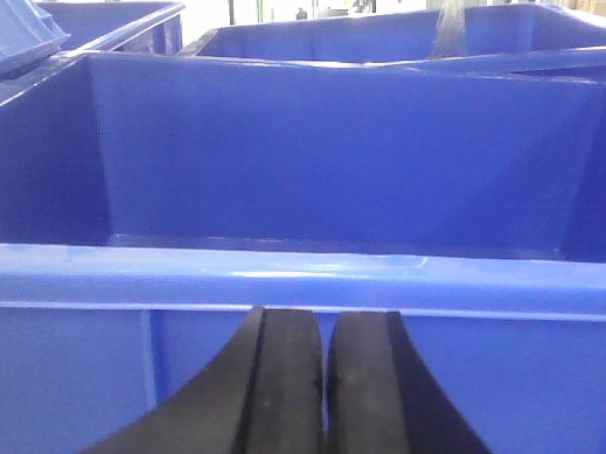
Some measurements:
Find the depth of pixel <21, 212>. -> Maybe 369 millimeters.
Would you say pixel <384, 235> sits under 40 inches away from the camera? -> yep
